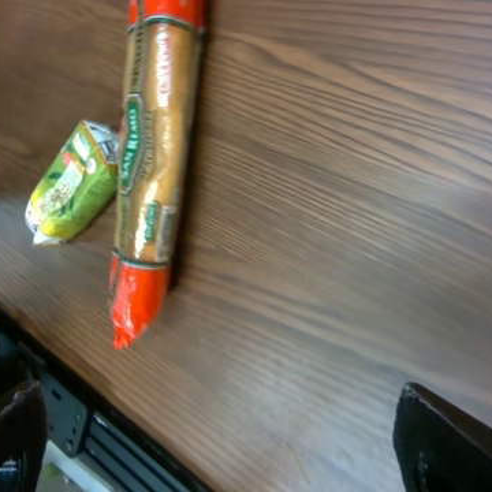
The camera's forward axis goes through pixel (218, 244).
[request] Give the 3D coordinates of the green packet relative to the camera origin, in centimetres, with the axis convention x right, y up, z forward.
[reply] (-13.2, 5.1, 40.8)
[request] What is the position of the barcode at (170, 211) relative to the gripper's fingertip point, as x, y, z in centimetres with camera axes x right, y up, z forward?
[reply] (-3.7, 6.0, 24.7)
